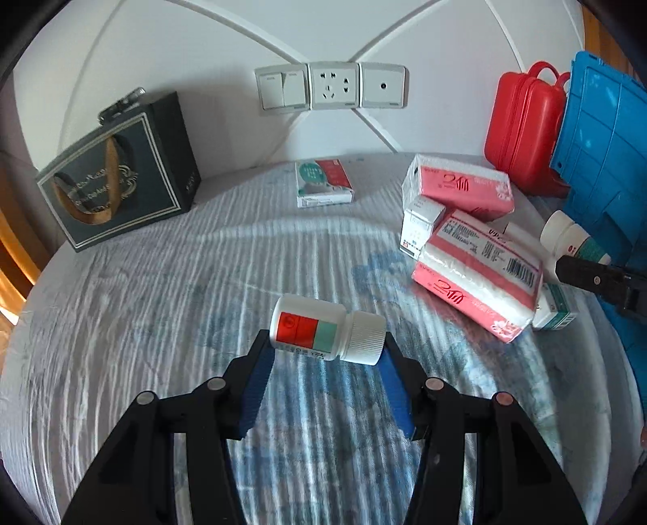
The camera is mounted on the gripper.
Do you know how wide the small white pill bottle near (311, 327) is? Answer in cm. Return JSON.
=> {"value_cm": 2.5}
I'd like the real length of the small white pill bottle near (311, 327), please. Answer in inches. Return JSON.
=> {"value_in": 1.9}
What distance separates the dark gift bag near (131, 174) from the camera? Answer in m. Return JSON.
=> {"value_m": 0.243}
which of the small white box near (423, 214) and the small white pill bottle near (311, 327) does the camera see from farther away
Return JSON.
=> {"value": "small white box"}
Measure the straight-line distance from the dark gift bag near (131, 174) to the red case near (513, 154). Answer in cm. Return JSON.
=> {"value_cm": 60.3}
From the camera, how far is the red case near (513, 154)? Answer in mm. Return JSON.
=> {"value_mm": 301}
